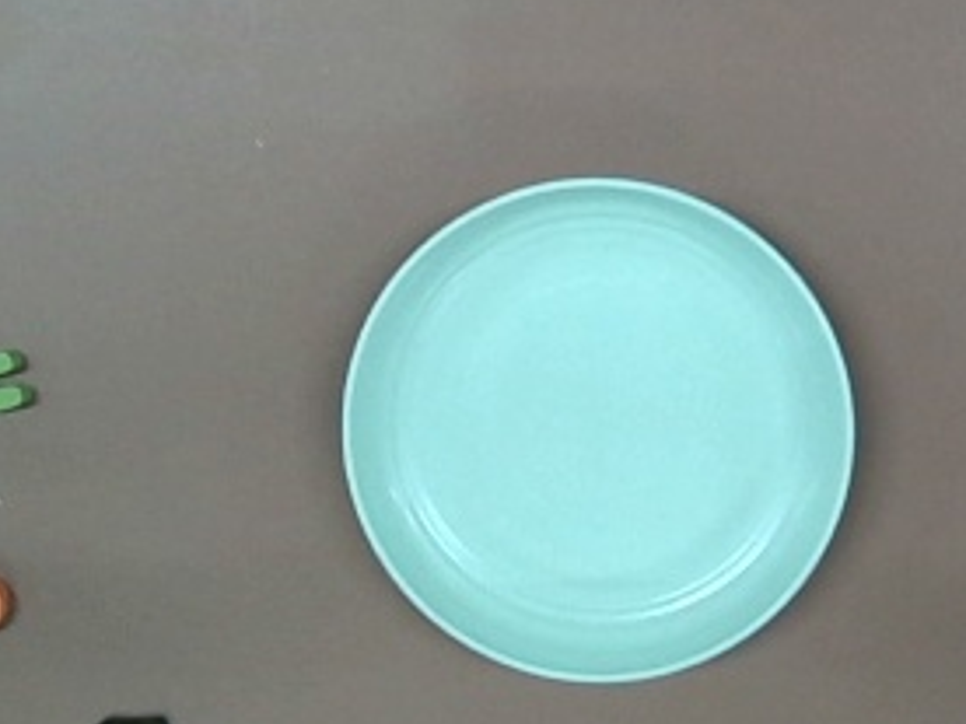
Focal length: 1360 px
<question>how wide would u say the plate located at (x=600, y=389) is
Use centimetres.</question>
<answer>19.8cm</answer>
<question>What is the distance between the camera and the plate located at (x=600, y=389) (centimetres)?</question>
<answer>54.2cm</answer>
